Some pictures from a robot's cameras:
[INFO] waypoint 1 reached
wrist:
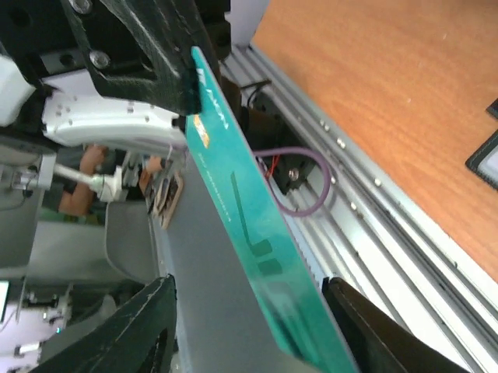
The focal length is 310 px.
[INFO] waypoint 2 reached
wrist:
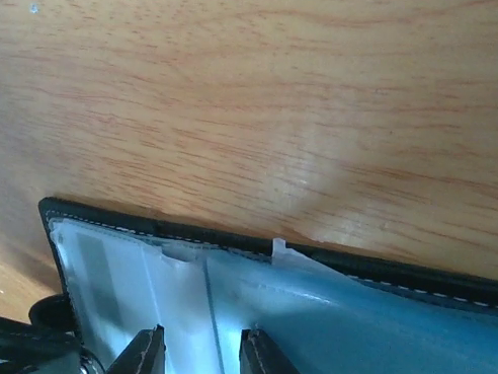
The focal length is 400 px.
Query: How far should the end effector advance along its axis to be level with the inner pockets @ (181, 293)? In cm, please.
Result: 1.2 cm
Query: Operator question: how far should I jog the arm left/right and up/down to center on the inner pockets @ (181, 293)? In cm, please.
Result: Left 0.5 cm, up 0.7 cm
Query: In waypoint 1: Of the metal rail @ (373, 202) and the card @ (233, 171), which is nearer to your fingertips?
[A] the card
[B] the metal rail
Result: A
